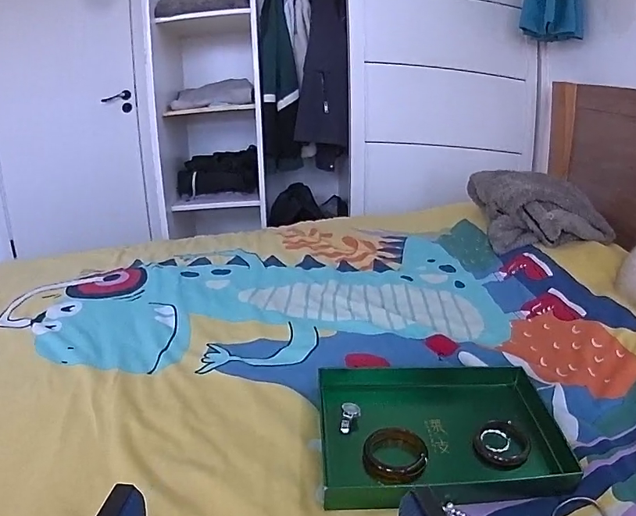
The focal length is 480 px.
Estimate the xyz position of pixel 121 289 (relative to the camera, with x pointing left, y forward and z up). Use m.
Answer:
(0.423, 0.982, -0.056)

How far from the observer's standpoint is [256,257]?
44.85 inches

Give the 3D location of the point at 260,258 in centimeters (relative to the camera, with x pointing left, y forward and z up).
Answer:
(13.5, 113.7, 0.1)

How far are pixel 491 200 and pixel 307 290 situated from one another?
534 mm

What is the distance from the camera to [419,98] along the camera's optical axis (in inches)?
66.41

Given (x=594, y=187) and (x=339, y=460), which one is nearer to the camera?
(x=339, y=460)

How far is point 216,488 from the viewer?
0.461m

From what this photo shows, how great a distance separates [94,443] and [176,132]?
5.385ft

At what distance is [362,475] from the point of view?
490 millimetres

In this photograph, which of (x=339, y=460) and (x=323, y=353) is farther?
(x=323, y=353)

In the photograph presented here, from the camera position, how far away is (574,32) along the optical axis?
50.88 inches

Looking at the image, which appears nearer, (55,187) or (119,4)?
(119,4)

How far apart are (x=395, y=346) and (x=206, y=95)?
4.815ft

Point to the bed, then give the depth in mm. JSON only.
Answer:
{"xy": [105, 459], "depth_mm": 491}

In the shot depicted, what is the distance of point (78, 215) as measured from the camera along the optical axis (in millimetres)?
2287

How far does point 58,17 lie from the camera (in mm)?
1941

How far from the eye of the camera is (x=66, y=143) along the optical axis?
2.159 m

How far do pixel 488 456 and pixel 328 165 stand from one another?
63.86 inches
